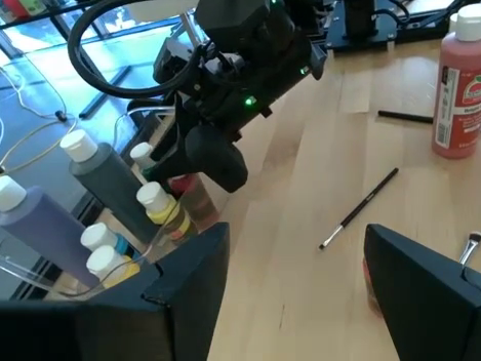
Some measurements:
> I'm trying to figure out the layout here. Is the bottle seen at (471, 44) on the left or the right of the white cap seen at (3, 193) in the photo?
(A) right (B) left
(A) right
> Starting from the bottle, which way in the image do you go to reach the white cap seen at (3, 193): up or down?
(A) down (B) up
(A) down
